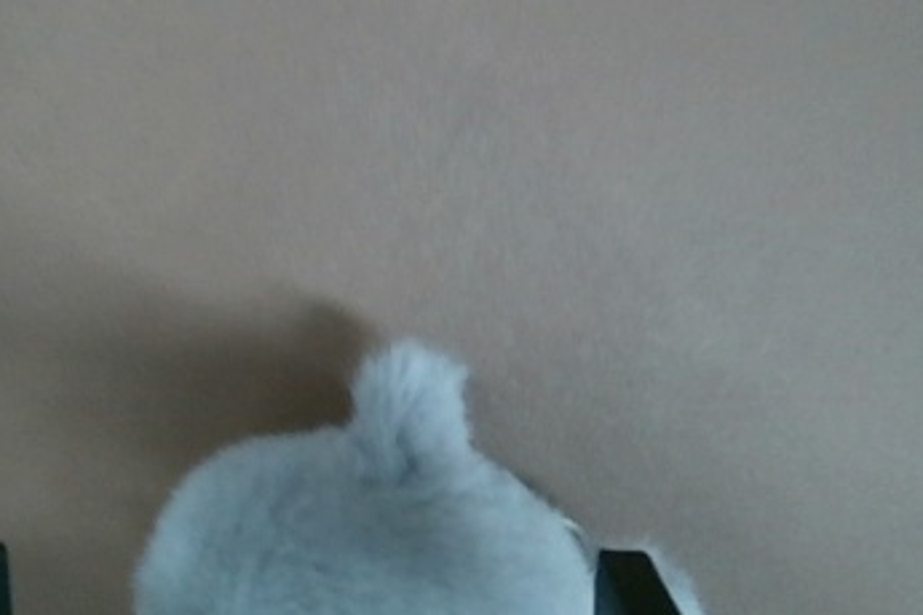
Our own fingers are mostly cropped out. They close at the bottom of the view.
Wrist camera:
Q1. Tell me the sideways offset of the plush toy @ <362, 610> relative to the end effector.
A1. Right 1.0 cm.

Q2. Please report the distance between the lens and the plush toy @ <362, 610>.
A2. 16.8 cm.

